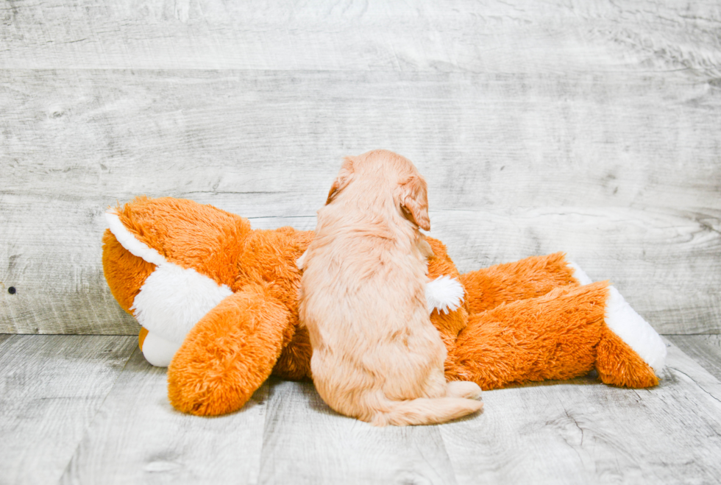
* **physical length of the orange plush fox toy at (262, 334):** 58.2 centimetres
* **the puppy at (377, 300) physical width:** 11.8 centimetres
